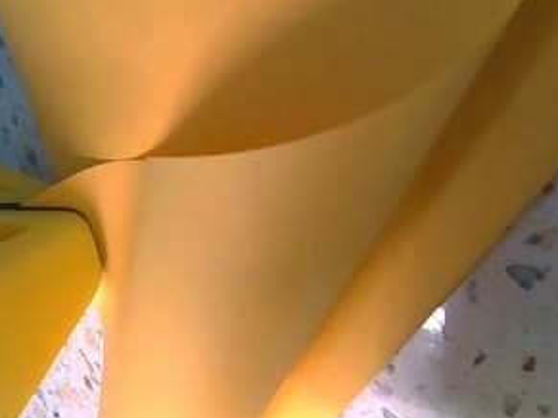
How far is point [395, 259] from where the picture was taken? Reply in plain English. The estimated depth of point [395, 259] from the camera is 0.093 meters.
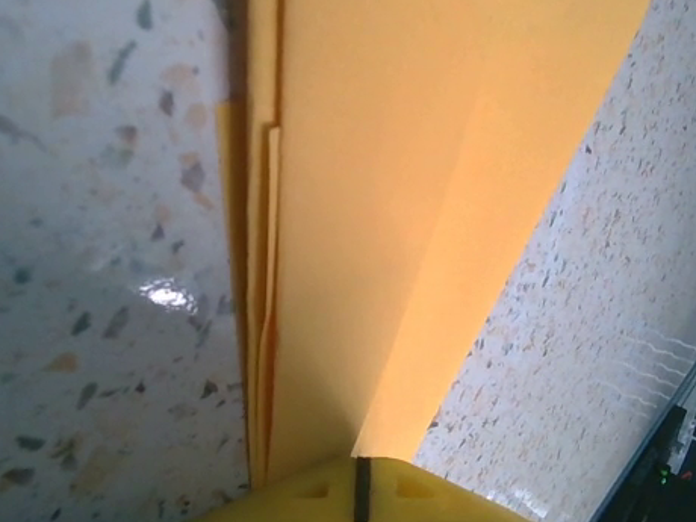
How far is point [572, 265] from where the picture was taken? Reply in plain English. The estimated depth of point [572, 265] from the camera is 0.149 meters.
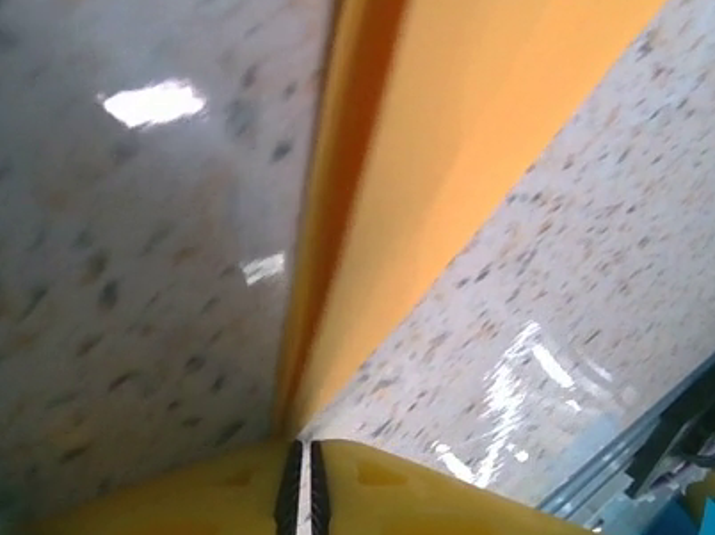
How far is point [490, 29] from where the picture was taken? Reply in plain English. The estimated depth of point [490, 29] from the camera is 0.072 meters.
